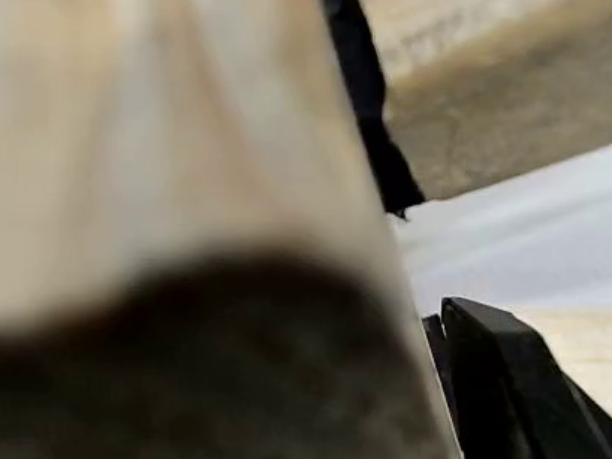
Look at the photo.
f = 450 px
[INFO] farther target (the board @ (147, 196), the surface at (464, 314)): The surface at (464, 314)
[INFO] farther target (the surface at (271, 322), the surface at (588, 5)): The surface at (588, 5)
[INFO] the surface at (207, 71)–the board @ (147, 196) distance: 0.013m
